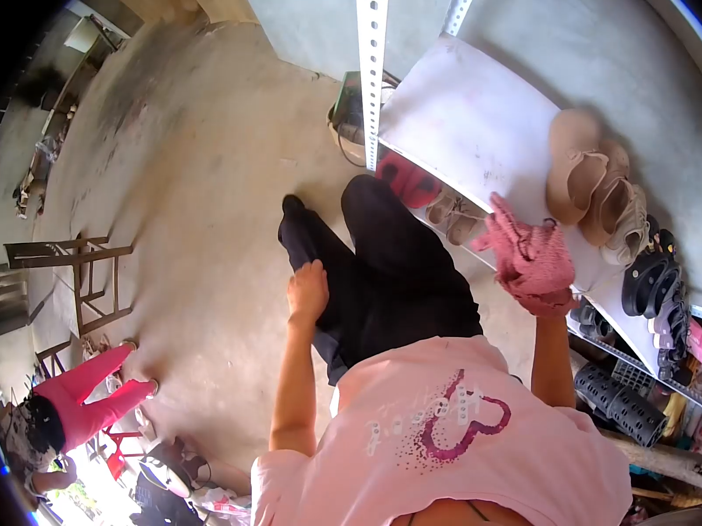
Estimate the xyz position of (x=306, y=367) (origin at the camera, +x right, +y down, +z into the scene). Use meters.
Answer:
(-0.076, 0.171, 0.421)

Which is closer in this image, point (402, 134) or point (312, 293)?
point (402, 134)

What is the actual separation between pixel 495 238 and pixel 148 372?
1933mm

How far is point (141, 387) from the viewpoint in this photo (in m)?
1.272

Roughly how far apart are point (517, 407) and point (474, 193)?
1.101ft

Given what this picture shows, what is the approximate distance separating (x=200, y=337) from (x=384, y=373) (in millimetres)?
1241

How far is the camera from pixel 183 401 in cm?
126.1

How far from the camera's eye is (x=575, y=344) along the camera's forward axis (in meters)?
0.971

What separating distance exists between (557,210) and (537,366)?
26.3 centimetres

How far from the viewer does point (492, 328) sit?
1.117 metres

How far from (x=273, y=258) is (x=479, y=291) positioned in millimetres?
922

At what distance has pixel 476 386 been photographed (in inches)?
9.32

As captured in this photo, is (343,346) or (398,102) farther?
(343,346)

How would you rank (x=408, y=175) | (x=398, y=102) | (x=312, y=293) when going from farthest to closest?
(x=408, y=175) > (x=312, y=293) > (x=398, y=102)

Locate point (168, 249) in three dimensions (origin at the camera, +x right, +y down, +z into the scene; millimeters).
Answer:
(-964, -88, 1188)

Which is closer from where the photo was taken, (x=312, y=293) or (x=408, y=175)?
(x=312, y=293)

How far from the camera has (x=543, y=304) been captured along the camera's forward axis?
0.294 meters

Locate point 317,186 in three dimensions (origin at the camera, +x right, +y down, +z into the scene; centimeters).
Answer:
(-14.3, -31.9, 109.8)

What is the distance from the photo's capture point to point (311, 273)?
52.4 cm

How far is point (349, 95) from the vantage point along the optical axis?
83.7cm

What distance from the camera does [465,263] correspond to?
106.9 cm

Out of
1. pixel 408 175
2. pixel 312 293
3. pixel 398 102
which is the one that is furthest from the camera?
pixel 408 175

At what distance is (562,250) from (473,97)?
0.314 m
